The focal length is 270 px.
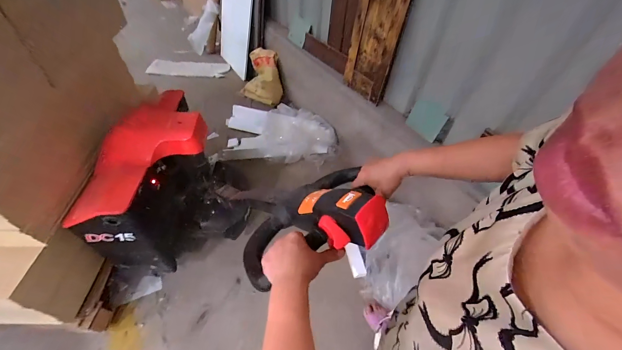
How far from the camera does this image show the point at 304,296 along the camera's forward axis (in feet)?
1.11

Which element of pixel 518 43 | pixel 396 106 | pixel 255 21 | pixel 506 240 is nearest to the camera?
pixel 506 240

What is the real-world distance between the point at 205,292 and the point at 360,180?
1.11 m

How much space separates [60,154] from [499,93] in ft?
5.49

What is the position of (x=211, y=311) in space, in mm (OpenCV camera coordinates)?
(-452, 616, 1206)

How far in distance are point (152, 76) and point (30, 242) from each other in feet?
6.20

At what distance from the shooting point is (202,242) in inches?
51.82

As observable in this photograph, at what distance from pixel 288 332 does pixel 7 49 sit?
42.78 inches

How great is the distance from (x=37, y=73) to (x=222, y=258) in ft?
3.31

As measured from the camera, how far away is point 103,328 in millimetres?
1054

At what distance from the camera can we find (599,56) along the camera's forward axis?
82.6 cm

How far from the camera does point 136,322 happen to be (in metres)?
1.12

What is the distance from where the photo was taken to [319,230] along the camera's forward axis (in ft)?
1.52

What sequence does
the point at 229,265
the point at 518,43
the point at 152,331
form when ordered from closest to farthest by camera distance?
1. the point at 518,43
2. the point at 152,331
3. the point at 229,265

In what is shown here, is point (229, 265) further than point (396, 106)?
No

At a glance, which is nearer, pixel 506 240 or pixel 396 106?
pixel 506 240

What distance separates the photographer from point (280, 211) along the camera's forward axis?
59.9 centimetres

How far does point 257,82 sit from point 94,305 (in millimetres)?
1629

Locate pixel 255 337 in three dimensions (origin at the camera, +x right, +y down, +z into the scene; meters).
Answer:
(-0.228, 0.666, 1.095)

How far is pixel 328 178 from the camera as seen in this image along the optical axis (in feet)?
2.14

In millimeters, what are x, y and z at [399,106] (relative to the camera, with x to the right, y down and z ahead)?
(499, -386, 1493)

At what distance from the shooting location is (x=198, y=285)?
1.28 metres

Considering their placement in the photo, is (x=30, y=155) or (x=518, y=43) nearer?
(x=30, y=155)
